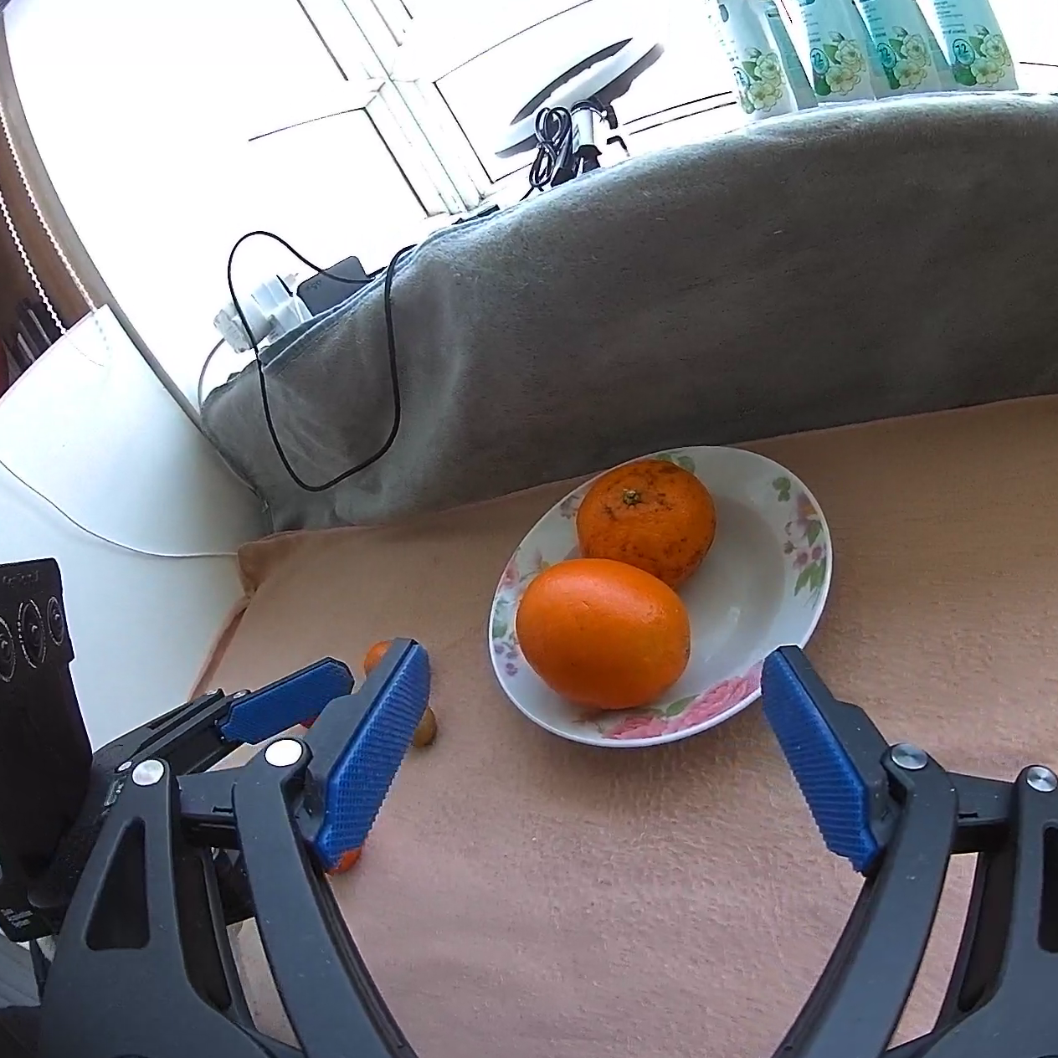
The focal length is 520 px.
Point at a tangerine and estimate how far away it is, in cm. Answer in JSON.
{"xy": [599, 629], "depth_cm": 19.6}
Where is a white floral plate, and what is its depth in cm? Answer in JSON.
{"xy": [753, 598], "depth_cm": 23.6}
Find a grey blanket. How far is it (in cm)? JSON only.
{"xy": [828, 266], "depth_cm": 21.0}
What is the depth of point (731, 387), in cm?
27.7
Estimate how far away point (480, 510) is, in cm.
39.7
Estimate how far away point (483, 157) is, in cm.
89.6
